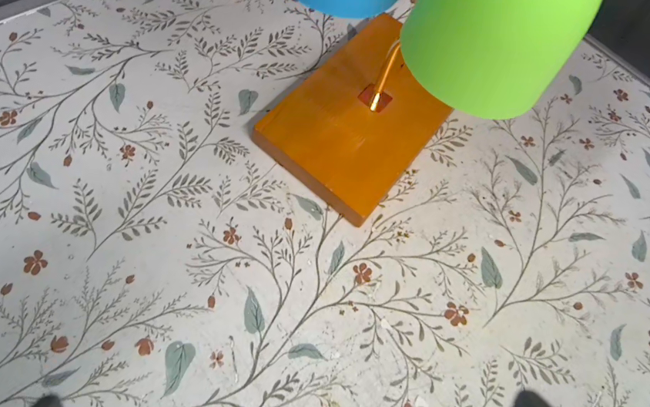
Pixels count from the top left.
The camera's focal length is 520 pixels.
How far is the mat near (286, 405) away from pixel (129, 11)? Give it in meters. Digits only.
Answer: 0.381
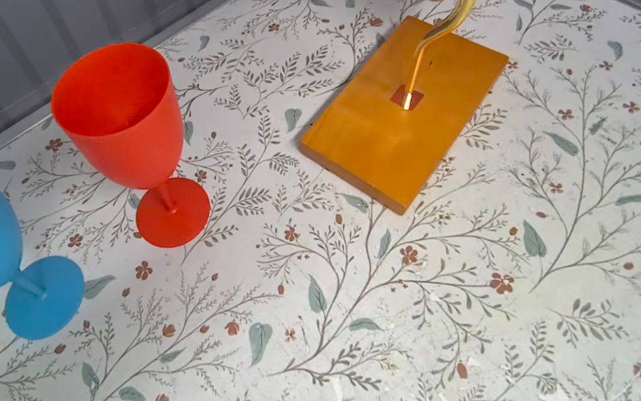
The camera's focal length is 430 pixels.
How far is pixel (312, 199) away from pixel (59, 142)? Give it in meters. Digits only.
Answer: 0.296
